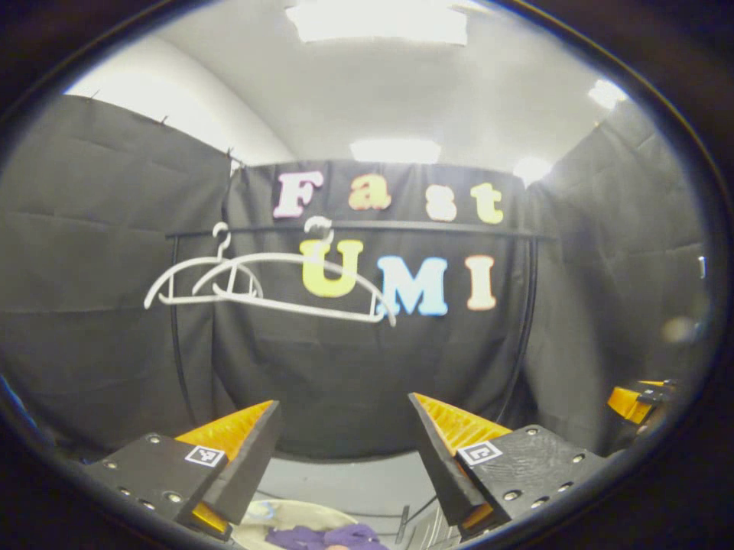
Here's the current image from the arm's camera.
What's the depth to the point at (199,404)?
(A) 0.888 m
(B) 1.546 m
A
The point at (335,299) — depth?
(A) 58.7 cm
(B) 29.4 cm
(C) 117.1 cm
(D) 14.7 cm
C
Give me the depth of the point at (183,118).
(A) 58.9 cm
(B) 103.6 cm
B
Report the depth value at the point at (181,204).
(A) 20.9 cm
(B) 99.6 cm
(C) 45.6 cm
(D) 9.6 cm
B
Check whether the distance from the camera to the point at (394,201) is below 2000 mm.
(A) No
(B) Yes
B
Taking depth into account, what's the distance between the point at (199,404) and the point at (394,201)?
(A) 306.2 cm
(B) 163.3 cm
B
